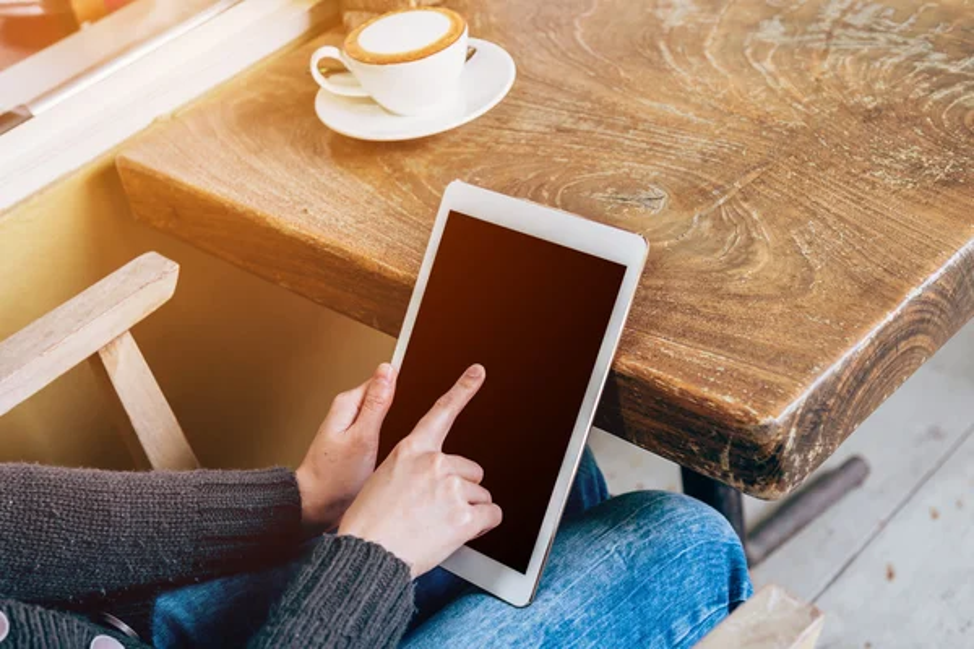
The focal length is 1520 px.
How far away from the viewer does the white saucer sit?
Close to 110 cm.
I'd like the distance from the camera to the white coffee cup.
About 105 cm.
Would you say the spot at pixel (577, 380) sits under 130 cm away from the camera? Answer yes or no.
yes
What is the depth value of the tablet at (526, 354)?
Close to 94 cm.
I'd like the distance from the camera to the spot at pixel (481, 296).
About 96 cm from the camera.
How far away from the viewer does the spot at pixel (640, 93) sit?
Close to 110 cm.
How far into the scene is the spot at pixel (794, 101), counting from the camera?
107 cm from the camera.
